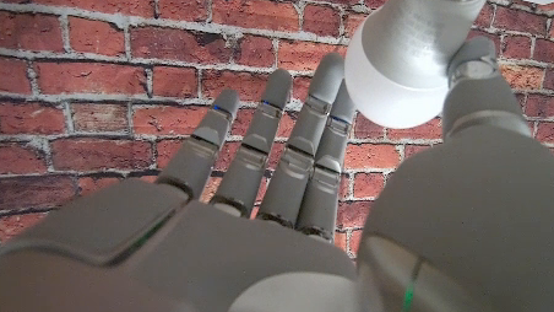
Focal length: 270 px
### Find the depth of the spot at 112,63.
57.2 centimetres

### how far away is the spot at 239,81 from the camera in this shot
59.9 centimetres

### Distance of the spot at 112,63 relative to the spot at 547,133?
112.3 centimetres

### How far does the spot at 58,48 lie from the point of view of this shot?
55.4 centimetres

